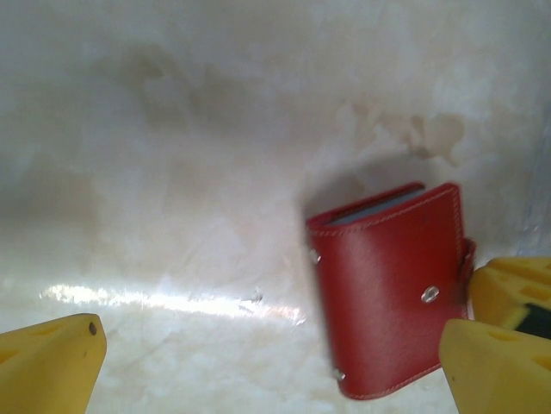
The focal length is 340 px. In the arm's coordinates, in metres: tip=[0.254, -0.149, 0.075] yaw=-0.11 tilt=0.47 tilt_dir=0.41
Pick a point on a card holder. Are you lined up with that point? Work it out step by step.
Card holder: pixel (392, 292)
Spot straight below the gripper: (214, 257)
Offset right in the image: about 0.079 m
Offset up in the image: about -0.020 m
Image right, in the arm's axes = (cos(yaw), sin(yaw)) = (cos(-0.11), sin(-0.11)) = (0.994, -0.110)
Image up, in the arm's axes = (-sin(yaw), cos(yaw)) = (0.110, 0.994)
Move = offset right * image right + offset up * image up = 0.079 * (0.994, -0.110) + (-0.020) * (0.110, 0.994) = (0.076, -0.029) m
Goal = tip + move = (0.254, -0.149) + (0.076, -0.029) = (0.330, -0.178) m
Distance to move = sqrt(0.076^2 + (-0.029)^2) = 0.081 m
Lined up (within 0.02 m)? 0.081 >= 0.02, so no
